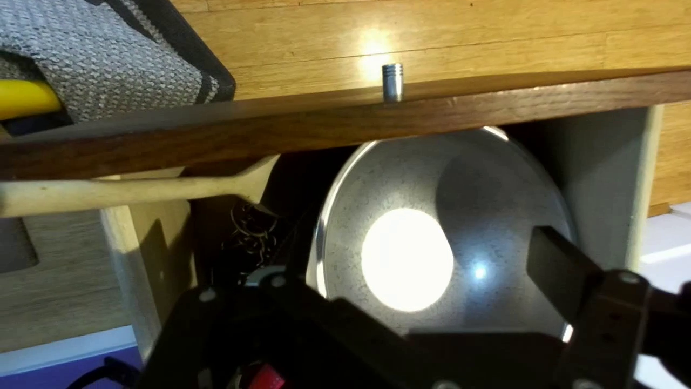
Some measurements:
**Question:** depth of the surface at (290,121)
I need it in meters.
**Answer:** 0.155 m from the camera.

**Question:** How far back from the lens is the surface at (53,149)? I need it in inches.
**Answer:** Estimated at 5.5 in.

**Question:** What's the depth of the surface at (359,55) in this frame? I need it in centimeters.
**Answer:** Roughly 110.6 cm from the viewpoint.

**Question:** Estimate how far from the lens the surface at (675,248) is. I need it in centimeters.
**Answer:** It's roughly 134.9 cm from the lens.

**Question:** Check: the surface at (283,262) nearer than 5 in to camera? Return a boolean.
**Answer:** False

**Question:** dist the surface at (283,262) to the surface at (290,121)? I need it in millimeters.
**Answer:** About 176 mm apart.

